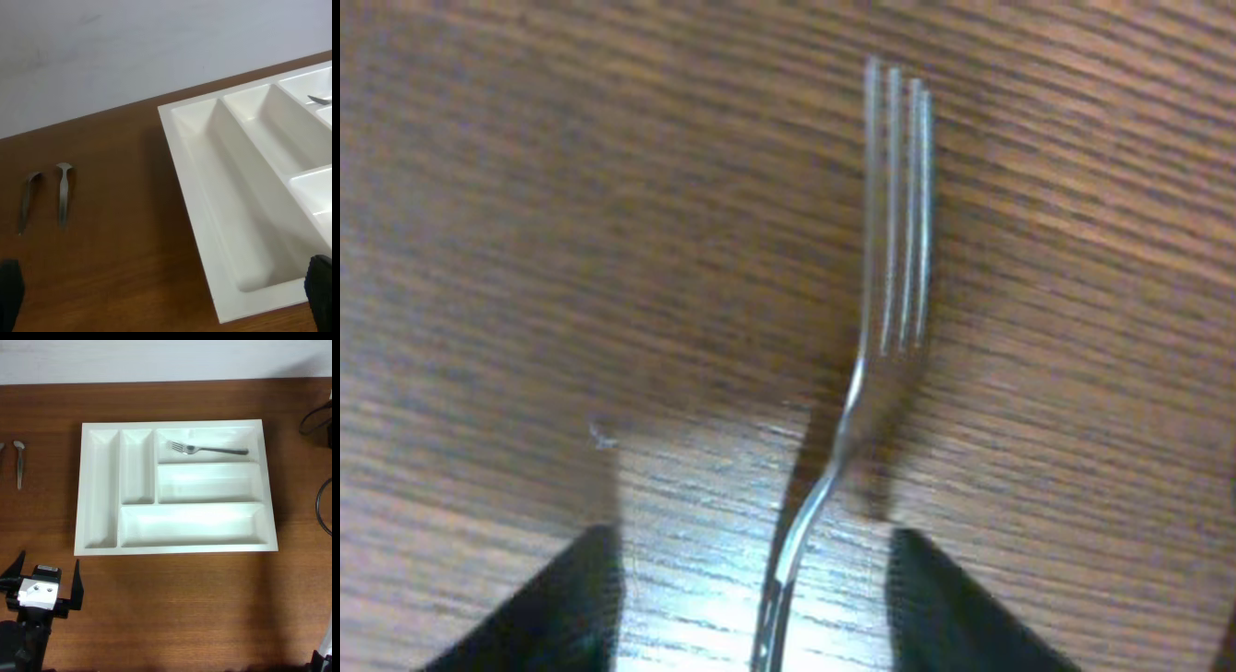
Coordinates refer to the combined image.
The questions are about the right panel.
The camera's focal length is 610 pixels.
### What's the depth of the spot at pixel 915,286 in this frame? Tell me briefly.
From the viewpoint of this photo, the spot at pixel 915,286 is 0.099 m away.

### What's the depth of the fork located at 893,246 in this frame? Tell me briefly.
From the viewpoint of this photo, the fork located at 893,246 is 0.098 m away.

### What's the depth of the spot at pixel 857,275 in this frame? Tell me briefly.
From the viewpoint of this photo, the spot at pixel 857,275 is 0.098 m away.

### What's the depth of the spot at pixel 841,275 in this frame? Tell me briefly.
From the viewpoint of this photo, the spot at pixel 841,275 is 0.097 m away.

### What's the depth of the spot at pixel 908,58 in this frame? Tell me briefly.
From the viewpoint of this photo, the spot at pixel 908,58 is 0.092 m away.

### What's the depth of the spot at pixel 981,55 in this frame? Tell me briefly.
From the viewpoint of this photo, the spot at pixel 981,55 is 0.094 m away.

